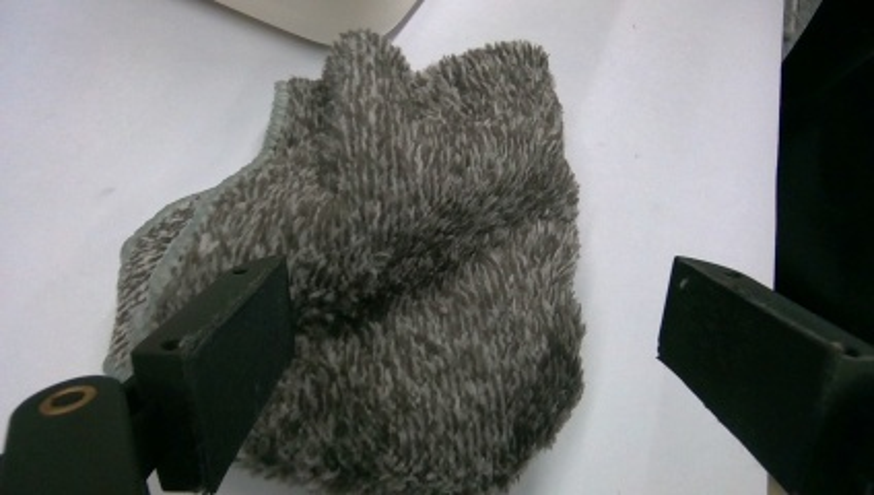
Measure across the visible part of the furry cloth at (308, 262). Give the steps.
Actual size ≈ 13.0 cm
Opposite edges: (122, 262), (574, 262)
Size in pixels = 574 − 122 = 452 px
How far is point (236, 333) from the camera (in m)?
0.071
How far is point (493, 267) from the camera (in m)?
0.138
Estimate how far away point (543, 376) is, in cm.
12.0
